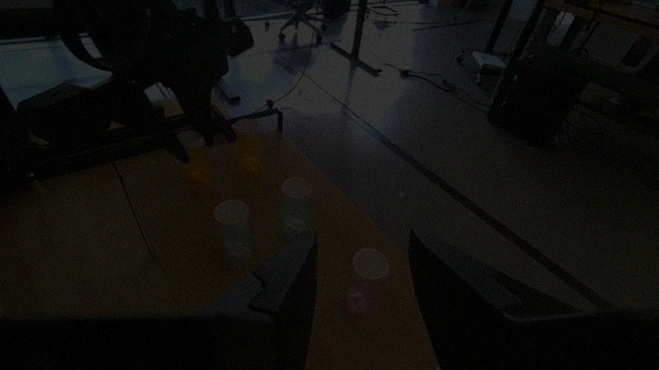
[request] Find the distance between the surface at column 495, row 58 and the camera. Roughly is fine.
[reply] roughly 3.1 m
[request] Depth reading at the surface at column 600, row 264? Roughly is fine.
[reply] roughly 1.6 m
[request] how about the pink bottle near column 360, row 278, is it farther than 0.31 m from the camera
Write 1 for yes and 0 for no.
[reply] 0
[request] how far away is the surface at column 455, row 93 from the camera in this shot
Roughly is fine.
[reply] roughly 2.8 m
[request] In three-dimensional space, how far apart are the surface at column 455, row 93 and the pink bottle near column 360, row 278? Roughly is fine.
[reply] roughly 2.9 m
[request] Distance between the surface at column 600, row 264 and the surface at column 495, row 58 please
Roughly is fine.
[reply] roughly 2.2 m
